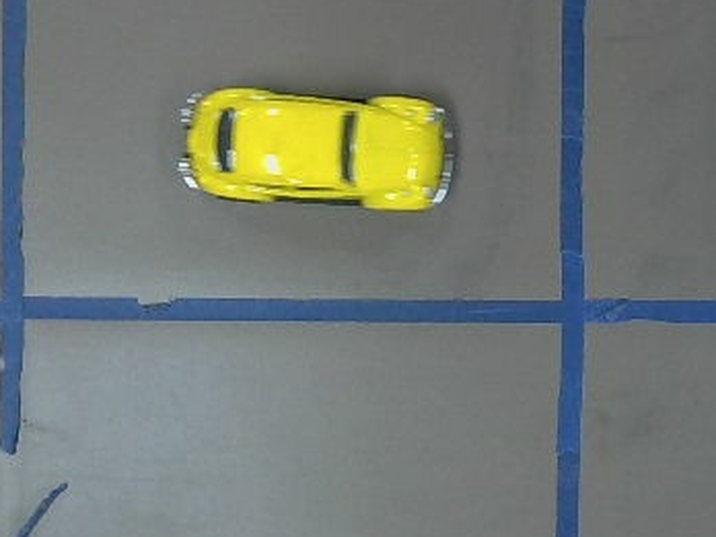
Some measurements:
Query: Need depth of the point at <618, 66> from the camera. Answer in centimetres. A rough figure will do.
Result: The point at <618, 66> sits about 41 centimetres away.
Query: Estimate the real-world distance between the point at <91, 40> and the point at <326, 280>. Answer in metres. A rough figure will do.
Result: Roughly 0.15 metres.
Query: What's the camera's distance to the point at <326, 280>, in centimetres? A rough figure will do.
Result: Roughly 43 centimetres.
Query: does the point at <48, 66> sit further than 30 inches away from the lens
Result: no
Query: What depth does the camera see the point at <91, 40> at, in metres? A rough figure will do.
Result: It's roughly 0.43 metres from the lens.
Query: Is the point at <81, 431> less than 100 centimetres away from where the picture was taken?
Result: yes
